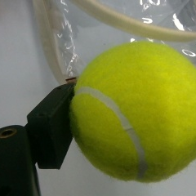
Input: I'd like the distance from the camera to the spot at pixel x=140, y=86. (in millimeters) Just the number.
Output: 70
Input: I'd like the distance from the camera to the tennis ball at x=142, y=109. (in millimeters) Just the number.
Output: 68
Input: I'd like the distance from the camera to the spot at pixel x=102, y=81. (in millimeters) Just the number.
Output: 77
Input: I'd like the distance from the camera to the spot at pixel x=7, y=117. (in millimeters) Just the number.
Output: 314
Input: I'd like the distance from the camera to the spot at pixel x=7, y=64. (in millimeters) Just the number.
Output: 329
